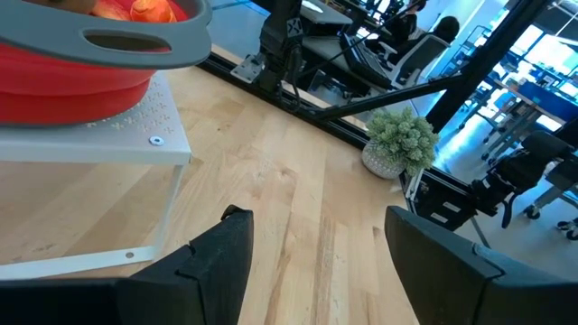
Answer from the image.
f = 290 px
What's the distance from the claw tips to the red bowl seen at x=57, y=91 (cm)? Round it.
14 cm

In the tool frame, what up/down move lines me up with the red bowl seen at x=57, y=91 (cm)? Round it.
up by 4 cm

